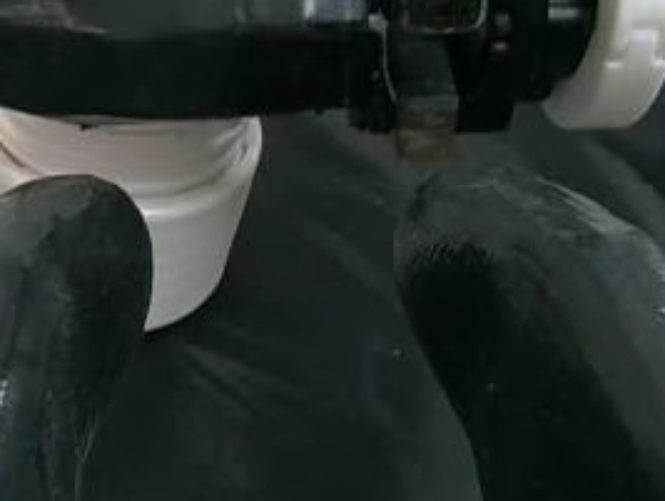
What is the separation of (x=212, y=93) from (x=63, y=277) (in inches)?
2.39

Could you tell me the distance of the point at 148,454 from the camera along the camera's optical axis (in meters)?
0.176

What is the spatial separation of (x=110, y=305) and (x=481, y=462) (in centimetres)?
3.2

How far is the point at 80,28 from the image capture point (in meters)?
0.124

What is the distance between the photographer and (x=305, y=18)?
0.129 metres

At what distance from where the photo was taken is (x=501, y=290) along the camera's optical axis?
0.080m

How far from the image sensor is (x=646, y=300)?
0.072 metres

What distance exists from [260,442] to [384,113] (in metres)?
0.070

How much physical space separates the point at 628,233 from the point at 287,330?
13.0cm

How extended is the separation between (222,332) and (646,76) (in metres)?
0.094

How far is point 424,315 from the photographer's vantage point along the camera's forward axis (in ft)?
0.331

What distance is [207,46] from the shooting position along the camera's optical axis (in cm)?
12.7

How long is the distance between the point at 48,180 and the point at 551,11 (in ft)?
0.245

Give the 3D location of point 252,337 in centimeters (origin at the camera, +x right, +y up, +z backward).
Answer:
(-1.6, -1.7, -20.2)

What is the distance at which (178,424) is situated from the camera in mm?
182

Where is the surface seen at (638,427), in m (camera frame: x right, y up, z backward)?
(0.018, -0.010, -0.066)

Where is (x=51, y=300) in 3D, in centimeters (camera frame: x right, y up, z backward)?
(-2.0, -0.4, -7.2)

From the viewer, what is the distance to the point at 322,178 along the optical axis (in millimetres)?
245
